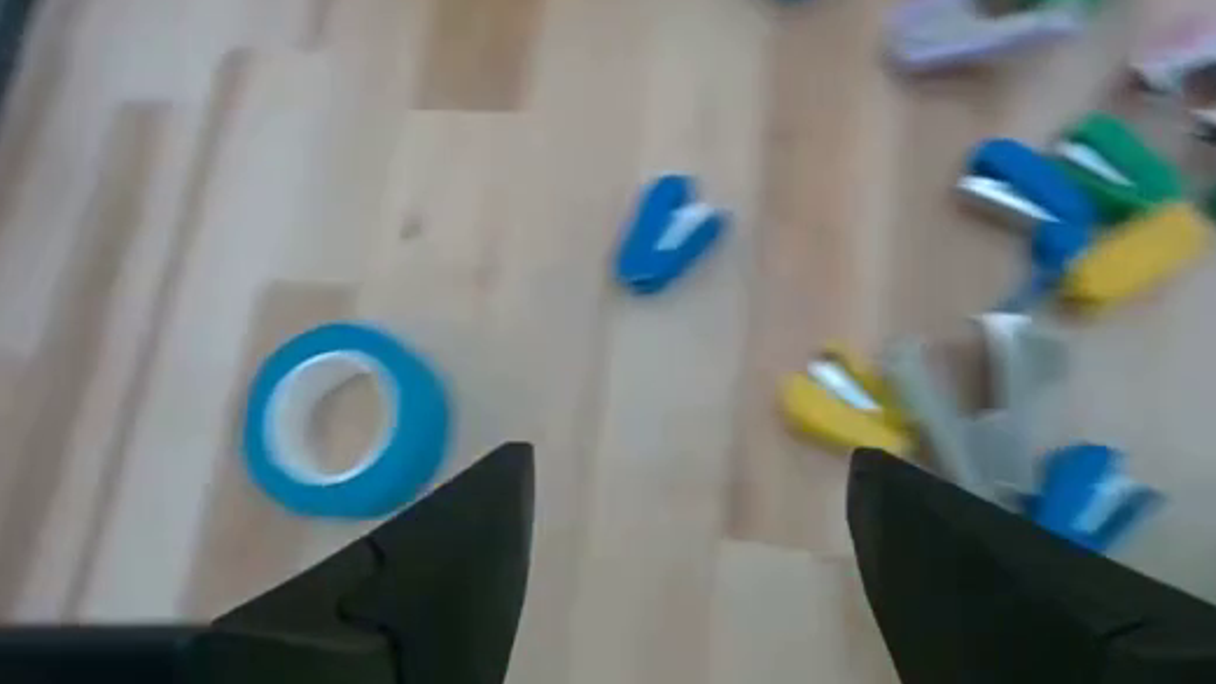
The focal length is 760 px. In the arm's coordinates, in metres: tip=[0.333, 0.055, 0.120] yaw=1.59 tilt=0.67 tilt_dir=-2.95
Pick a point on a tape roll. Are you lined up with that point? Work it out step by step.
Tape roll: at (344, 353)
Going straight down, the gripper lands at: (711, 529)
Gap right in the image ≈ -0.116 m
Gap up in the image ≈ 0.054 m
Image right, in the arm's axes = (cos(yaw), sin(yaw)) = (cos(1.59), sin(1.59)) = (-0.019, 1.000)
Image up, in the arm's axes = (-sin(yaw), cos(yaw)) = (-1.000, -0.019)
Move = gap right · image right + gap up · image up = -0.116 · (-0.019, 1.000) + 0.054 · (-1.000, -0.019) = (-0.052, -0.117) m
Target = tip + move = (0.333, 0.055) + (-0.052, -0.117) = (0.281, -0.062) m
Length of the move = √((-0.052)² + (-0.117)²) = 0.128 m
Lined up (within 0.02 m)? 0.128 ≥ 0.02, so no
